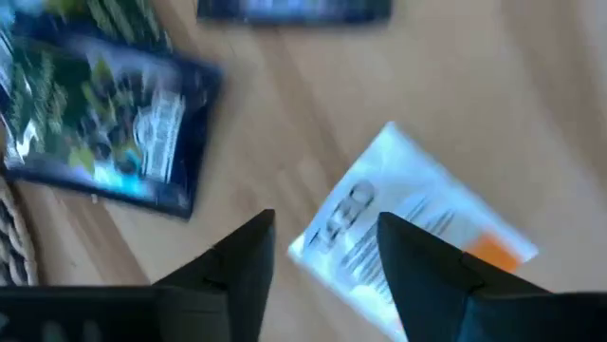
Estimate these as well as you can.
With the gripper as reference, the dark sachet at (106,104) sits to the left.
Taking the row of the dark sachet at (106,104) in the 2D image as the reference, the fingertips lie below it.
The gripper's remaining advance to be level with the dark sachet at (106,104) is 0.025 meters.
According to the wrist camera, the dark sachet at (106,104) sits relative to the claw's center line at 0.040 meters up.
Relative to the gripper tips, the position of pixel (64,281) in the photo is lower.
